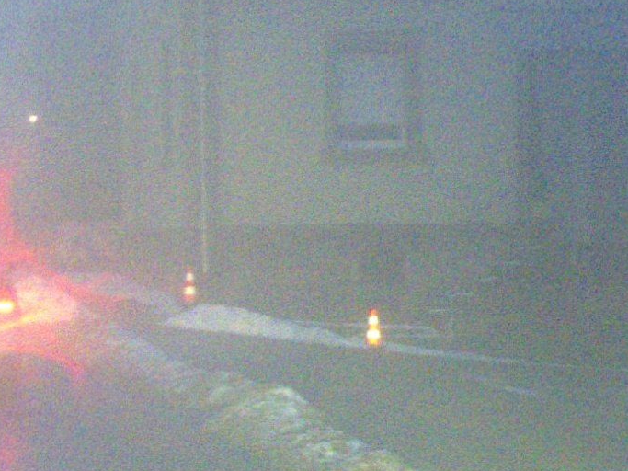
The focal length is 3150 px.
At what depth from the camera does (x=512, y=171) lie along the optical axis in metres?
40.1

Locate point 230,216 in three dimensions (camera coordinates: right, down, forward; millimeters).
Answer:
(-1047, -230, 39584)

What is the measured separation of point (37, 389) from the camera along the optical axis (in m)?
25.8

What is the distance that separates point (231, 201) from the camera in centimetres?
3949

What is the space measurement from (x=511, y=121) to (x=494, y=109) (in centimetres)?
28

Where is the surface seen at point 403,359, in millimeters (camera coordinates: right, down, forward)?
(1067, 1464, 37519)

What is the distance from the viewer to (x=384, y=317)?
37.3m

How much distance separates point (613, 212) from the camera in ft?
128

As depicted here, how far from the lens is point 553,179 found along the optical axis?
4009 centimetres

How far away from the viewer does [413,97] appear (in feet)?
131

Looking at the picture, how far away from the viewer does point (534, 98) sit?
1581 inches

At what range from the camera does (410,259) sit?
39787mm

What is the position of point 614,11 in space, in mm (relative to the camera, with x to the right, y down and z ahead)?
(3820, -2824, 40159)
